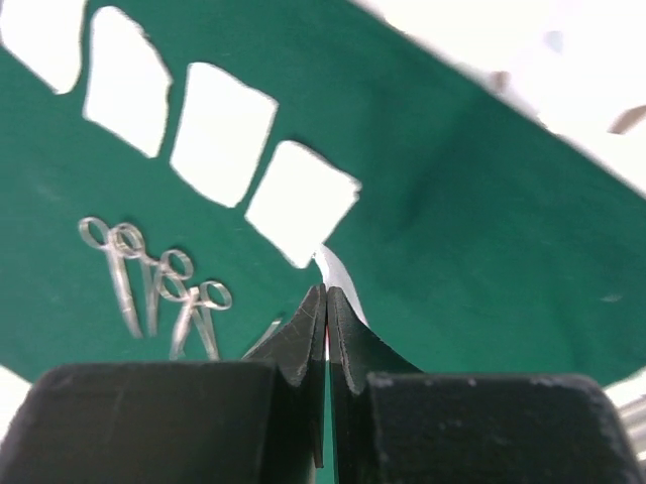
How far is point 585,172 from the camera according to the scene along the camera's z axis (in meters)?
0.17

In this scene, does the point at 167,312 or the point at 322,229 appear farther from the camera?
the point at 167,312

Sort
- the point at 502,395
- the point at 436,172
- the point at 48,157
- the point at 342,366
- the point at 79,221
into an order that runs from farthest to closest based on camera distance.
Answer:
the point at 79,221 → the point at 48,157 → the point at 436,172 → the point at 342,366 → the point at 502,395

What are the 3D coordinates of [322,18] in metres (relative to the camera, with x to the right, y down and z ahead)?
(-0.004, -0.104, 0.178)

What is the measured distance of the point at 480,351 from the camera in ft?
0.81

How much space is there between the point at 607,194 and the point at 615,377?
0.379ft

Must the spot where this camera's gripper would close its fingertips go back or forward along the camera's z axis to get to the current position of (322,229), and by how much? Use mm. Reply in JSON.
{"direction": "forward", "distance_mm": 89}

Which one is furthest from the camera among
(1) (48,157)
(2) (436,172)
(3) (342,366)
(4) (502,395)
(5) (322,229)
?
(1) (48,157)

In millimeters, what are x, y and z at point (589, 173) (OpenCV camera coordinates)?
(115, -33, 175)

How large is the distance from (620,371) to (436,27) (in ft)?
0.69

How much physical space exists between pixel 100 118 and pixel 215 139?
0.09 metres

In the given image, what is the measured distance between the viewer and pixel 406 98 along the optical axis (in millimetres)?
184

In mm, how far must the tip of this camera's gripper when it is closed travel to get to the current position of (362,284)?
104

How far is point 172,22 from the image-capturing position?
0.20 m

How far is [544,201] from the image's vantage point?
188mm

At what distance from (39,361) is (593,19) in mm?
616

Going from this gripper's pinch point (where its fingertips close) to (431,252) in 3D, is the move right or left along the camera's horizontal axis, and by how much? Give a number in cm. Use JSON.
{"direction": "right", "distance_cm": 5.8}

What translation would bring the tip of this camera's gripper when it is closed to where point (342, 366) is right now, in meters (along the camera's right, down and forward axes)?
(0.004, 0.005, -0.071)

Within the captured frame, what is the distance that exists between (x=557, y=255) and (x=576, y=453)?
19.5 cm

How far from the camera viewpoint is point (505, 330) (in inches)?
9.17

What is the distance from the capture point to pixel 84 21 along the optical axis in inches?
8.56

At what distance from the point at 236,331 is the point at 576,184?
0.834ft

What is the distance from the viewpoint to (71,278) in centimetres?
36.3

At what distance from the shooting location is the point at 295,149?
0.708 ft

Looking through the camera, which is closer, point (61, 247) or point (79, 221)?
point (79, 221)

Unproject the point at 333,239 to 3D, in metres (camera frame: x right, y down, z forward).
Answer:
(0.002, -0.005, 0.240)

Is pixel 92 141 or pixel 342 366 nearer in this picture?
pixel 342 366
